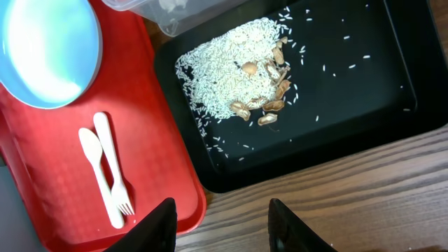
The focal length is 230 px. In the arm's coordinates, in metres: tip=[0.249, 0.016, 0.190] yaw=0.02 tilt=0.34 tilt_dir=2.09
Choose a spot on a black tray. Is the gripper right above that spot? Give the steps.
Black tray: at (364, 84)
Spot straight below the gripper: (248, 133)
Offset right in the picture ~ 0.129 m
Offset up in the picture ~ 0.061 m
Picture right, in the arm's axes = (cos(yaw), sin(yaw)) = (cos(0.02), sin(0.02)) = (1.000, 0.020)
Picture up, in the arm's axes = (-sin(yaw), cos(yaw)) = (-0.020, 1.000)
Move = offset right * picture right + offset up * picture up = 0.129 * (1.000, 0.020) + 0.061 * (-0.020, 1.000) = (0.128, 0.064) m
Goal = tip + move = (0.249, 0.016) + (0.128, 0.064) = (0.377, 0.080) m
Length of the move = sqrt(0.128**2 + 0.064**2) = 0.143 m
Lined up (within 0.02 m)? 0.143 >= 0.02, so no
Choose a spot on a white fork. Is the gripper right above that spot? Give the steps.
White fork: at (112, 168)
Spot straight below the gripper: (248, 133)
Offset right in the picture ~ -0.197 m
Offset up in the picture ~ -0.060 m
Picture right, in the arm's axes = (cos(yaw), sin(yaw)) = (cos(0.02), sin(0.02)) = (1.000, 0.020)
Picture up, in the arm's axes = (-sin(yaw), cos(yaw)) = (-0.020, 1.000)
Move = offset right * picture right + offset up * picture up = -0.197 * (1.000, 0.020) + (-0.060) * (-0.020, 1.000) = (-0.196, -0.064) m
Goal = tip + move = (0.249, 0.016) + (-0.196, -0.064) = (0.053, -0.048) m
Length of the move = sqrt((-0.196)**2 + (-0.064)**2) = 0.206 m
Lined up (within 0.02 m)? 0.206 >= 0.02, so no
